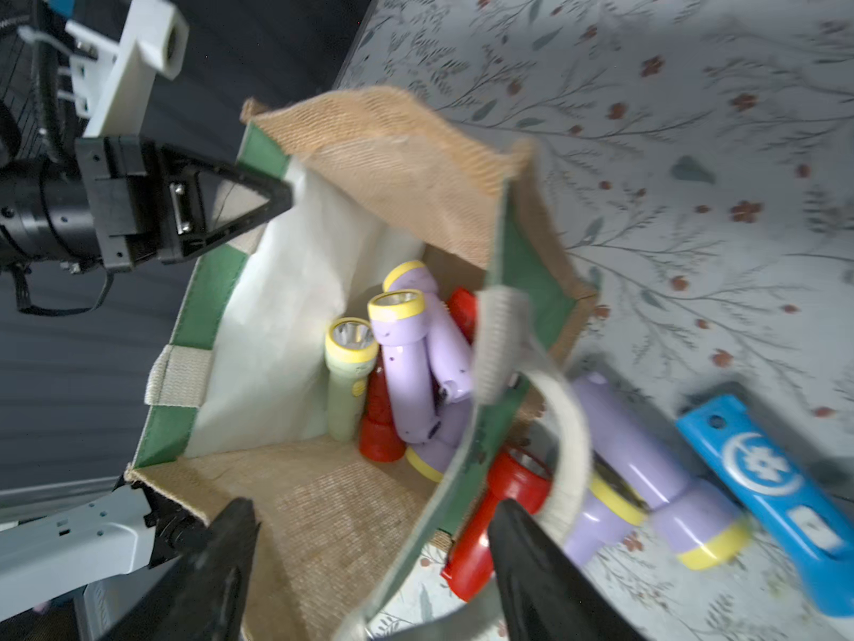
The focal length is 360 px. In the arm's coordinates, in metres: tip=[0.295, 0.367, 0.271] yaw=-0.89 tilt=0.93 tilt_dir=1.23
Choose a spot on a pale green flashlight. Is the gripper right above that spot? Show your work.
Pale green flashlight: at (346, 377)
Where the gripper would land: (441, 498)
Gap right in the picture ≈ -0.147 m
Gap up in the picture ≈ 0.063 m
Picture right, in the arm's axes = (cos(yaw), sin(yaw)) = (cos(-0.89), sin(-0.89)) = (0.629, -0.777)
Picture up, in the arm's axes = (-sin(yaw), cos(yaw)) = (0.777, 0.629)
Move = gap right * picture right + gap up * picture up = -0.147 * (0.629, -0.777) + 0.063 * (0.777, 0.629) = (-0.044, 0.154) m
Goal = tip + move = (0.295, 0.367) + (-0.044, 0.154) = (0.251, 0.521) m
Length of the move = sqrt((-0.044)^2 + 0.154^2) = 0.160 m
Lined up (within 0.02 m)? 0.160 >= 0.02, so no
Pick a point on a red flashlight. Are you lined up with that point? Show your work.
Red flashlight: at (378, 427)
Where the gripper would land: (441, 498)
Gap right in the picture ≈ -0.138 m
Gap up in the picture ≈ 0.023 m
Picture right, in the arm's axes = (cos(yaw), sin(yaw)) = (cos(-0.89), sin(-0.89)) = (0.629, -0.777)
Picture up, in the arm's axes = (-sin(yaw), cos(yaw)) = (0.777, 0.629)
Move = gap right * picture right + gap up * picture up = -0.138 * (0.629, -0.777) + 0.023 * (0.777, 0.629) = (-0.069, 0.122) m
Goal = tip + move = (0.295, 0.367) + (-0.069, 0.122) = (0.226, 0.489) m
Length of the move = sqrt((-0.069)^2 + 0.122^2) = 0.140 m
Lined up (within 0.02 m)? 0.140 >= 0.02, so no
